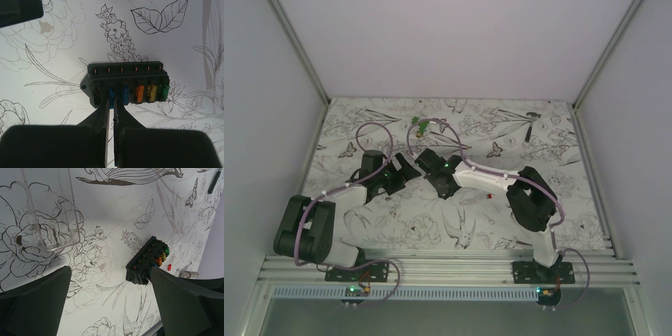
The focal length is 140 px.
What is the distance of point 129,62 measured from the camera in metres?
0.168

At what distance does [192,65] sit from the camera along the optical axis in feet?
0.627

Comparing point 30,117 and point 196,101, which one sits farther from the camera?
point 196,101

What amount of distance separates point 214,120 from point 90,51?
25.9 cm

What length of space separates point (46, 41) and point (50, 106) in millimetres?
82

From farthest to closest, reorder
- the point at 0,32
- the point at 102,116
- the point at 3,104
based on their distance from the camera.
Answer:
1. the point at 3,104
2. the point at 0,32
3. the point at 102,116

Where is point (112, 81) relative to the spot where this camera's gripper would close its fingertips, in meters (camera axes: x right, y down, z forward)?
(0.005, -0.021, 0.001)

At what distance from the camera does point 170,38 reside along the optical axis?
168mm

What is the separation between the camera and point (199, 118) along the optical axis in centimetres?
24.3

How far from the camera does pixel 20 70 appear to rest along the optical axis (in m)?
0.151

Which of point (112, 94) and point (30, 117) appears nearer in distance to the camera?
point (112, 94)

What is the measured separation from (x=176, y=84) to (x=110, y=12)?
13.5 centimetres

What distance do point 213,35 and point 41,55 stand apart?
0.213 metres

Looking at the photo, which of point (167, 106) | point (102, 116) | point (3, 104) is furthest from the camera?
point (167, 106)

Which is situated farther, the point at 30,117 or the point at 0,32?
the point at 30,117

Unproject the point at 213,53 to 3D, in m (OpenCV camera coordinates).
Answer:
(0.139, -0.043, 0.189)

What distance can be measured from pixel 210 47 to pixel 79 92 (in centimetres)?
18.5

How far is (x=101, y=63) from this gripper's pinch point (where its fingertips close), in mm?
46

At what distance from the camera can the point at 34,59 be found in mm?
149

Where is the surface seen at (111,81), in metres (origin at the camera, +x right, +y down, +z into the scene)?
(-0.002, -0.003, 0.150)

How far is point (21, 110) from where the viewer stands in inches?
6.78

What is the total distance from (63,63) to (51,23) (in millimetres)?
43

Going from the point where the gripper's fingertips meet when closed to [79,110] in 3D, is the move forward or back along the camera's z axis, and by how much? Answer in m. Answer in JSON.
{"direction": "forward", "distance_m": 0.040}

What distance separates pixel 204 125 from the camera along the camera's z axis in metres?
0.254

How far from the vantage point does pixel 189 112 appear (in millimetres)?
231

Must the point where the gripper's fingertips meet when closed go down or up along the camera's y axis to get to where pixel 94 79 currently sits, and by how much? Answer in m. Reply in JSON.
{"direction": "up", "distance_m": 0.023}

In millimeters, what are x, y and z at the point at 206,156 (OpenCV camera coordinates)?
(21, 16, 30)
